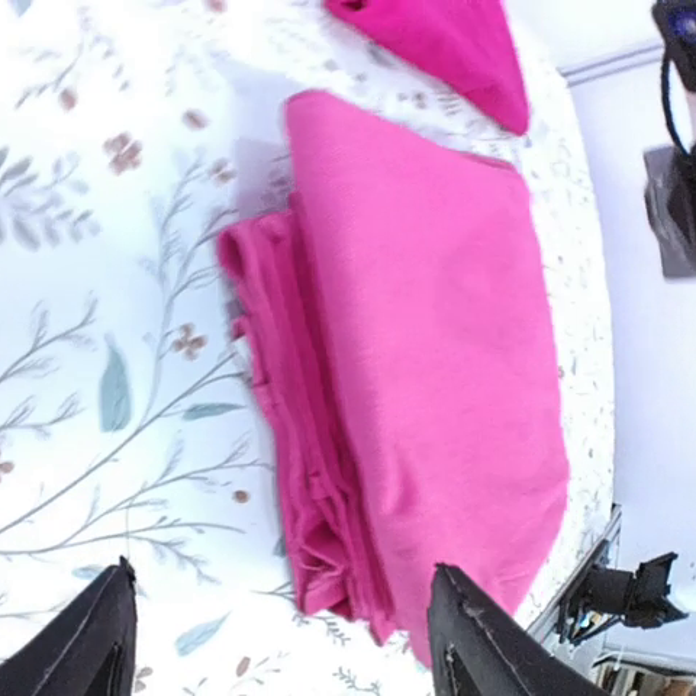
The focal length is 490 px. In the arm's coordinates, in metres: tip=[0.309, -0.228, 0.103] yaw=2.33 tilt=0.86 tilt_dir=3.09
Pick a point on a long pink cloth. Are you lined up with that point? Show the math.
Long pink cloth: at (396, 326)
Where the gripper would land if it went straight down: (114, 506)
Error right in the picture ≈ 0.096 m
Error up in the picture ≈ 0.068 m
Picture right, in the arm's axes = (cos(yaw), sin(yaw)) = (cos(2.33), sin(2.33)) = (-0.688, 0.725)
Picture up, in the arm's axes = (-sin(yaw), cos(yaw)) = (-0.725, -0.688)
Move = error right × picture right + error up × picture up = 0.096 × (-0.688, 0.725) + 0.068 × (-0.725, -0.688) = (-0.115, 0.023) m
New position = tip + move = (0.309, -0.228) + (-0.115, 0.023) = (0.194, -0.205) m
Distance to move = √((-0.115)² + 0.023²) = 0.117 m
Lined up (within 0.02 m)? 0.117 ≥ 0.02, so no
